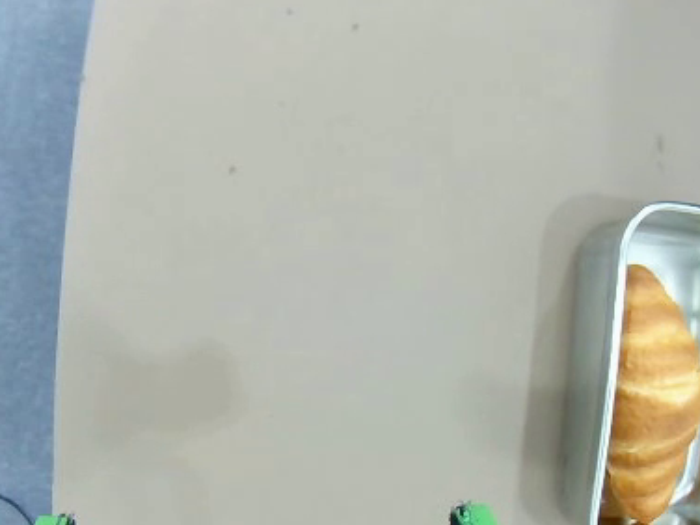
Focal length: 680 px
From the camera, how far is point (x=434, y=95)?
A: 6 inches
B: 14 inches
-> B
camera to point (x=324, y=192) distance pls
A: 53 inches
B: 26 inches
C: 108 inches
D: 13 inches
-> D
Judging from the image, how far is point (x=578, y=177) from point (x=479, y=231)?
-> 3 inches
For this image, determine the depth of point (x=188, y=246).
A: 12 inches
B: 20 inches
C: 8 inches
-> A
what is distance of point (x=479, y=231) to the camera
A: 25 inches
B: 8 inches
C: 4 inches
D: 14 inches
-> D
